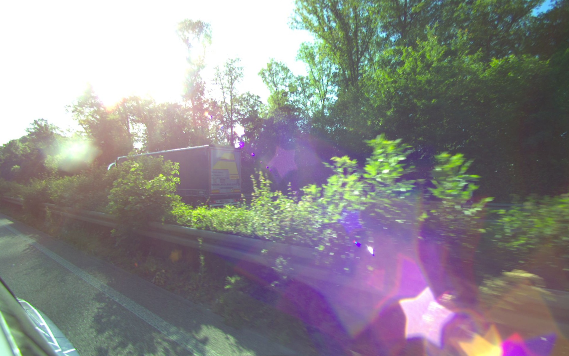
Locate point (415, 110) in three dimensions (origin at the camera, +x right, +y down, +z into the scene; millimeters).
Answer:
(7991, -3805, 17512)

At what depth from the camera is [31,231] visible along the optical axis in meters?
9.41

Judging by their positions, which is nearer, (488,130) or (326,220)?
(326,220)

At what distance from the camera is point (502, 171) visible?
15511mm

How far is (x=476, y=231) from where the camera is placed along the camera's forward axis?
2.26 meters

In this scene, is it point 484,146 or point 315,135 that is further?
point 315,135

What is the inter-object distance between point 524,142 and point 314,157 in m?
15.9

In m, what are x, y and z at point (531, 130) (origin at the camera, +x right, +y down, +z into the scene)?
(12.31, -2.21, 14.48)

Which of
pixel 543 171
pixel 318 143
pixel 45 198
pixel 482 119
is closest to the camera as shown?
pixel 45 198

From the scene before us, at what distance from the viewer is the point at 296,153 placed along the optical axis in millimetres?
25094

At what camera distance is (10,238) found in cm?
818

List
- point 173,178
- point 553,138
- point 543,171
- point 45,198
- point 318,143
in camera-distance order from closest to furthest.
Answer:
1. point 173,178
2. point 45,198
3. point 553,138
4. point 543,171
5. point 318,143

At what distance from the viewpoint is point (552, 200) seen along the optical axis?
14009 mm

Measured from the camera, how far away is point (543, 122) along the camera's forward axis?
14.0m

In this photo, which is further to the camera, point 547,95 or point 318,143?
point 318,143

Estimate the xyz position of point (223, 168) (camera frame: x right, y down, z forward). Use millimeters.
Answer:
(-3171, -492, 16519)

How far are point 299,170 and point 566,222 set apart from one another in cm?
2256

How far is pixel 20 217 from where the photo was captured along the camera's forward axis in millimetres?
12948

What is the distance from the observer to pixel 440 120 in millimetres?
18698

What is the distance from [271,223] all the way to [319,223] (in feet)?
7.13

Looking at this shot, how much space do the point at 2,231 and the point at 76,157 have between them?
56.3m

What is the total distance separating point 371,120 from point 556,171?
11.2 meters

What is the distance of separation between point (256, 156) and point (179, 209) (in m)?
11.8
